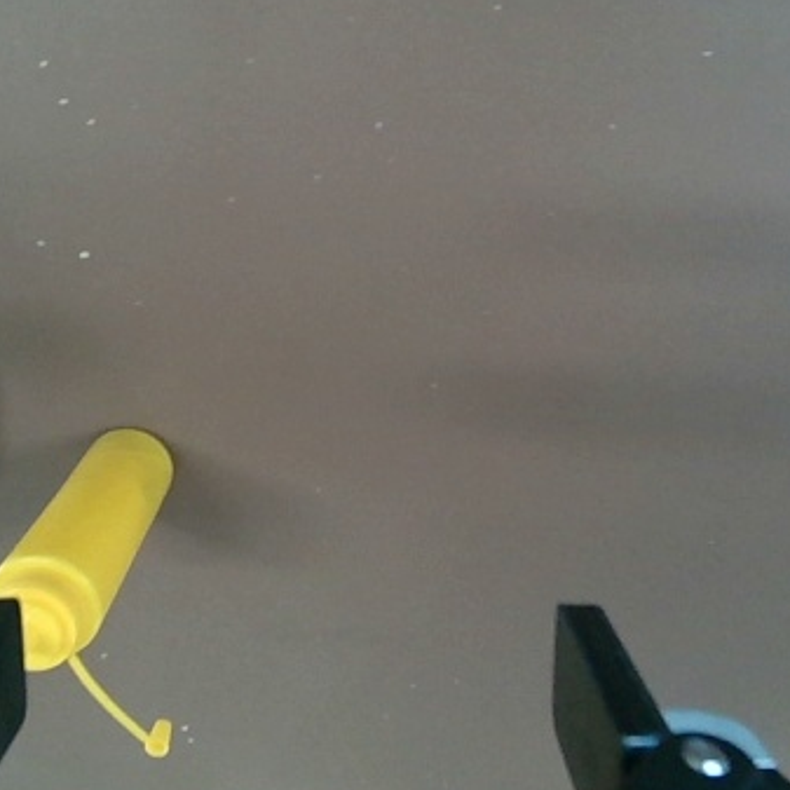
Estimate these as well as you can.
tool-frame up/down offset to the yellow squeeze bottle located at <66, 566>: Down by 7 cm.
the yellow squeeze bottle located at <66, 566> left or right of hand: Left.
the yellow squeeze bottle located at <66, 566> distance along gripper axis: 19 cm.
